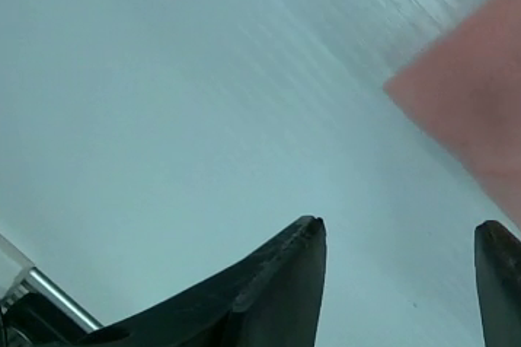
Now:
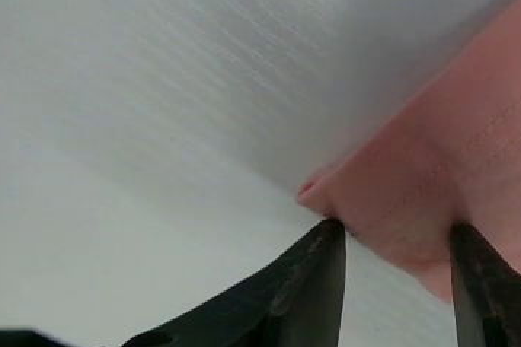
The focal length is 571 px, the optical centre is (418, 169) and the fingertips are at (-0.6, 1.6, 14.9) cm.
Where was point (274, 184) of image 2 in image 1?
[363, 73]
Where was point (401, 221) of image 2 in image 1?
[460, 119]
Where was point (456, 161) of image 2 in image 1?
[507, 73]
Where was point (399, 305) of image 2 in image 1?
[449, 207]
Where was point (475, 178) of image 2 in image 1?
out of view
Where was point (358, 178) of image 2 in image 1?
[428, 79]
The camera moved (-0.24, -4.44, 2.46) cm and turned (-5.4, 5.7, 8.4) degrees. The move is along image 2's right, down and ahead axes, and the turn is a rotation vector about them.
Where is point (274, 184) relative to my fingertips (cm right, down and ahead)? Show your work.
Match in image 1: (363, 73)
Lens distortion: small
Without the rotation = (363, 73) rotated by (5.4, -5.7, -8.4) degrees = (285, 28)
Parallax in y = 28 - 184 = -156 px
Pixels from centre = 28 - 169 = -141 px
Depth = (focal length × move down - pixels from centre × move ahead) / parallax = (571 × (-4.44) - (-141) × 2.46) / (-156) = (-2535.24 - (-346.86)) / (-156) = -2188.38 / (-156) = 14.0 cm
Right of the camera = (x - centre x) × depth / focal length = (274 - 418) × 14.0 / 571 = -3.5 cm
Down from the camera = (y - centre y) × depth / focal length = (184 - 169) × 14.0 / 571 = 0.4 cm
Offset = (right, down, depth) - fingertips = (-3.5, 0.4, 14.0) - (-0.6, 1.6, 14.9) = (-2.9, -1.2, -0.9) cm
Between the fingers? maybe
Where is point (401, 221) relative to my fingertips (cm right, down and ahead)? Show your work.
Match in image 1: (460, 119)
Lens distortion: small
Without the rotation = (460, 119) rotated by (5.4, -5.7, -8.4) degrees = (392, 63)
Parallax in y = 63 - 221 = -158 px
Pixels from centre = 63 - 169 = -106 px
Depth = (focal length × move down - pixels from centre × move ahead) / parallax = (571 × (-4.44) - (-106) × 2.46) / (-158) = (-2535.24 - (-260.76)) / (-158) = -2274.48 / (-158) = 14.4 cm
Right of the camera = (x - centre x) × depth / focal length = (401 - 418) × 14.4 / 571 = -0.4 cm
Down from the camera = (y - centre y) × depth / focal length = (221 - 169) × 14.4 / 571 = 1.3 cm
Offset = (right, down, depth) - fingertips = (-0.4, 1.3, 14.4) - (-0.6, 1.6, 14.9) = (0.2, -0.3, -0.5) cm
Between the fingers? yes
